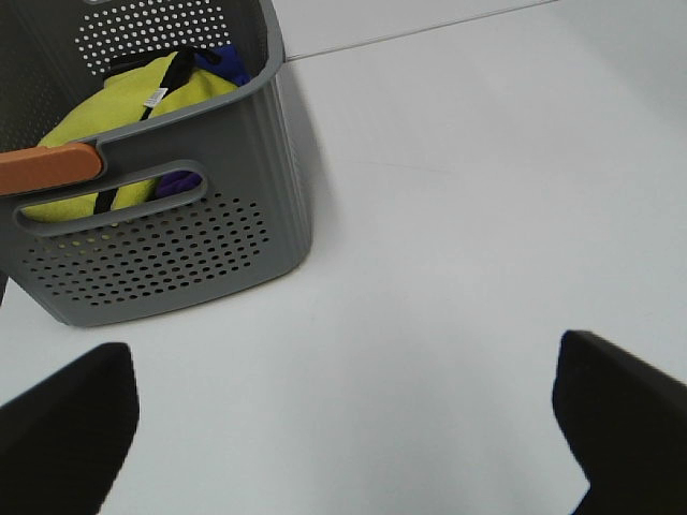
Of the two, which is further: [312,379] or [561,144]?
[561,144]

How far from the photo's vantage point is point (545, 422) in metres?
0.325

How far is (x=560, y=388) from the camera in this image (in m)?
0.119

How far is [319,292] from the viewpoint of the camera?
409 mm

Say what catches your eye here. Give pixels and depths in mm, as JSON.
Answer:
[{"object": "yellow-green cloth", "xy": [130, 97], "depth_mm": 447}, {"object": "orange bar", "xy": [48, 167], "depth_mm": 275}]

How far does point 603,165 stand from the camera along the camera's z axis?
457 mm

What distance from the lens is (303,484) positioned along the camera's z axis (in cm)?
32.0

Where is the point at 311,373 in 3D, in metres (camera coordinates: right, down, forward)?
(-0.021, 0.097, 0.367)

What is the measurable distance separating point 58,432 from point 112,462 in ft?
0.073

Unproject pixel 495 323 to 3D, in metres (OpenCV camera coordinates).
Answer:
(0.108, 0.063, 0.372)

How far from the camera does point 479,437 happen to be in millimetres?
325

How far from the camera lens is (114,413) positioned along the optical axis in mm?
110

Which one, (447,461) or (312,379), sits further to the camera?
(312,379)

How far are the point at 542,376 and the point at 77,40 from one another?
1.710ft

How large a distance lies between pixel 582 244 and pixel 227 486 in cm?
30.3

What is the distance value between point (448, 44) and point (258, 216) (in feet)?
1.208

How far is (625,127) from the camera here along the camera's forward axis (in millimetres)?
486

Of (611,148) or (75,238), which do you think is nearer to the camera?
(75,238)
